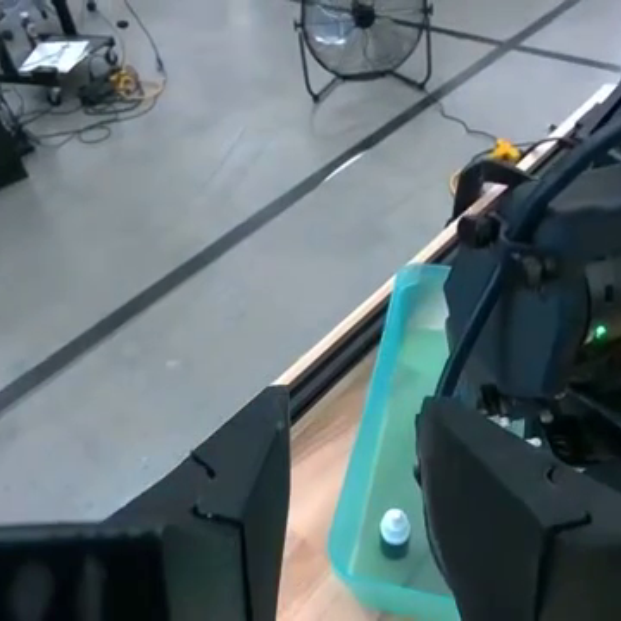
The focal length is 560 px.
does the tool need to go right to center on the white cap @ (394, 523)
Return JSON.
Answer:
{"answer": true}
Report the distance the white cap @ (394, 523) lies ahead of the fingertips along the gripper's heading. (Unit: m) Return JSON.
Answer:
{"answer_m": 0.178}
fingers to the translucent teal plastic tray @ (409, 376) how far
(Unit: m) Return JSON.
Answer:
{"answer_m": 0.360}
